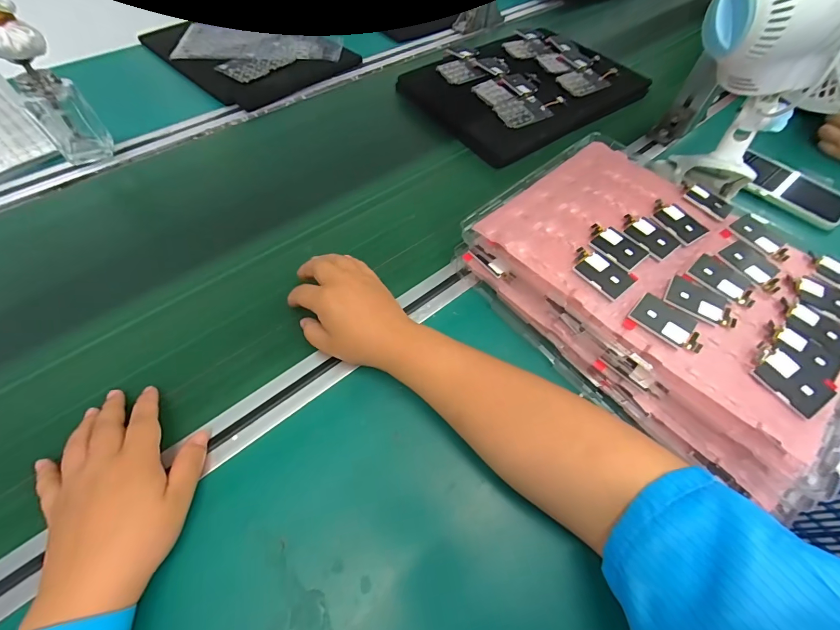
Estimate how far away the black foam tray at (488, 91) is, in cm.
59.3
